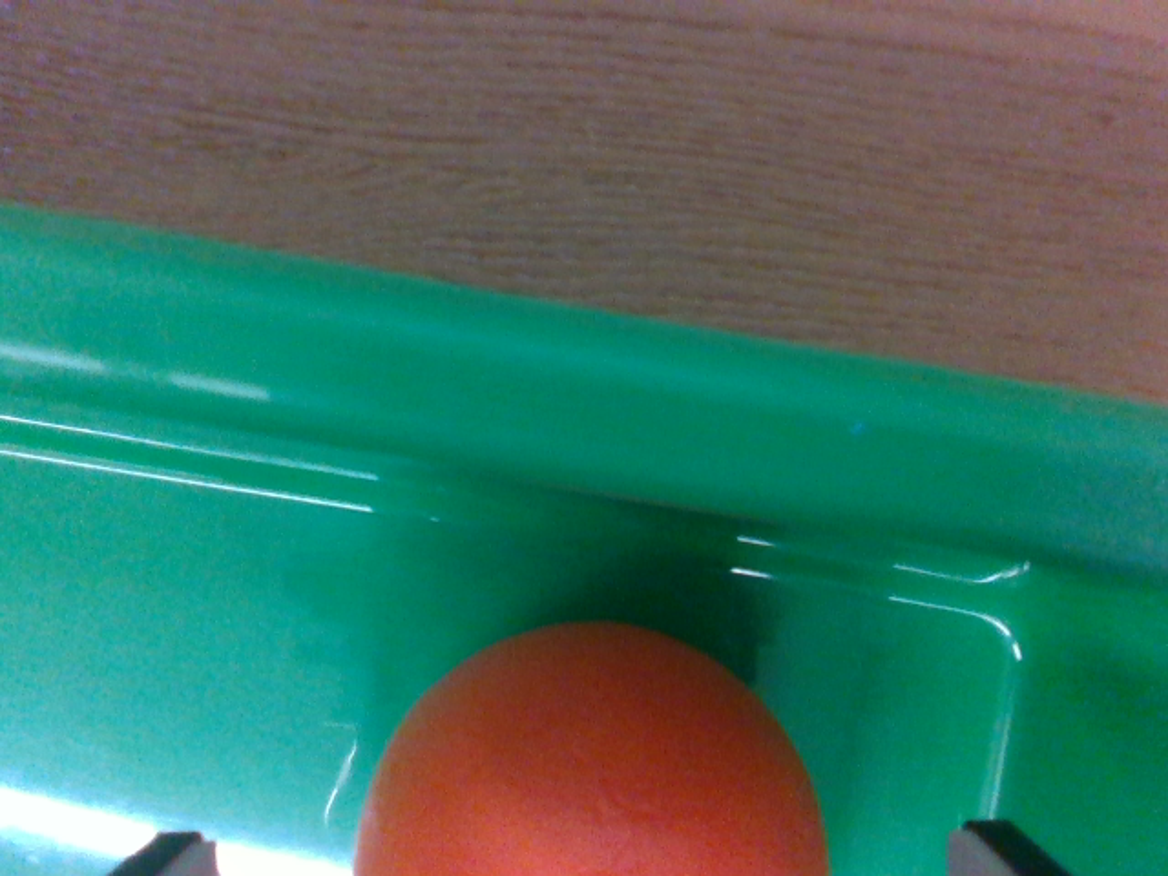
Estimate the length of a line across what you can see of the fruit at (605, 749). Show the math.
True size ≈ 6.1 cm
Edge pixels: (387, 749), (794, 749)
Apparent size = 794 - 387 = 407 px
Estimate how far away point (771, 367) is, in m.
0.08
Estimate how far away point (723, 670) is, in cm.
17.7
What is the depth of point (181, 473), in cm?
20.2
